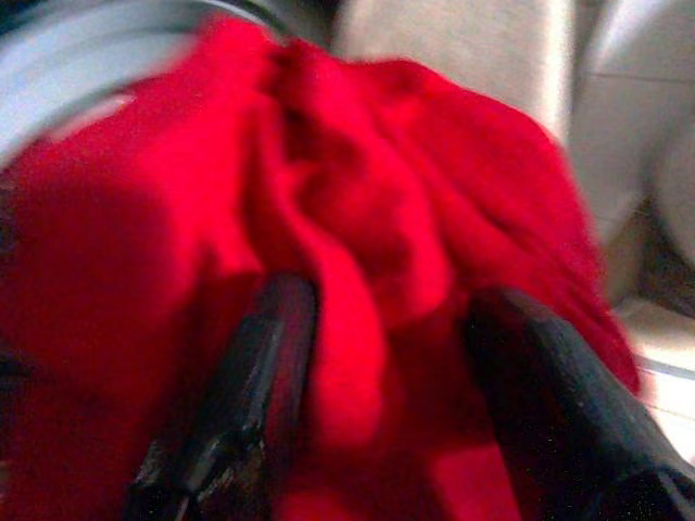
Is the spot at pixel (346, 229) at less than 2.3 in from the camera?

no

Is the spot at pixel (118, 16) at less than 30 in from the camera?

yes

Is the spot at pixel (304, 398) at less than 5 in from the camera?

yes

Is the spot at pixel (419, 212) at less than 3 in from the camera?

no

